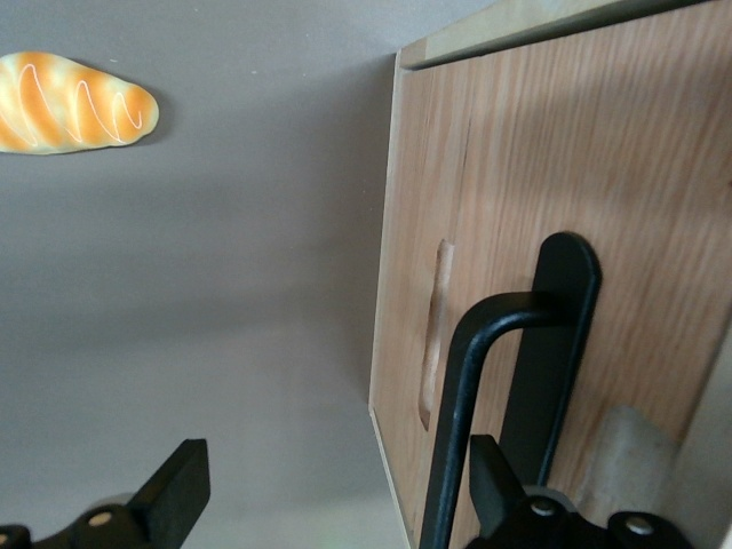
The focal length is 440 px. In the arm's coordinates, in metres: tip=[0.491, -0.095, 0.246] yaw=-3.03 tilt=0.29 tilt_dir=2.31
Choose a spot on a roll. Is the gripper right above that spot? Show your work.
Roll: at (69, 103)
Going straight down, the gripper lands at: (305, 234)
Offset right in the picture ≈ -0.149 m
Offset up in the picture ≈ 0.108 m
Picture right, in the arm's axes = (cos(yaw), sin(yaw)) = (cos(-3.03), sin(-3.03)) = (-0.994, -0.111)
Picture up, in the arm's axes = (-sin(yaw), cos(yaw)) = (0.111, -0.994)
Move = offset right * picture right + offset up * picture up = -0.149 * (-0.994, -0.111) + 0.108 * (0.111, -0.994) = (0.160, -0.091) m
Target = tip + move = (0.491, -0.095) + (0.160, -0.091) = (0.651, -0.186) m
Distance to move = sqrt(0.160^2 + (-0.091)^2) = 0.184 m
Lined up (within 0.02 m)? 0.184 >= 0.02, so no
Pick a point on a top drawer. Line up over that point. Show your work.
Top drawer: at (639, 172)
Going straight down, the gripper lands at: (305, 234)
Offset right in the picture ≈ 0.076 m
Offset up in the picture ≈ 0.093 m
Picture right, in the arm's axes = (cos(yaw), sin(yaw)) = (cos(-3.03), sin(-3.03)) = (-0.994, -0.111)
Picture up, in the arm's axes = (-sin(yaw), cos(yaw)) = (0.111, -0.994)
Move = offset right * picture right + offset up * picture up = 0.076 * (-0.994, -0.111) + 0.093 * (0.111, -0.994) = (-0.065, -0.101) m
Target = tip + move = (0.491, -0.095) + (-0.065, -0.101) = (0.426, -0.196) m
Distance to move = sqrt((-0.065)^2 + (-0.101)^2) = 0.120 m
Lined up before the move (within 0.02 m)? 0.120 >= 0.02, so no
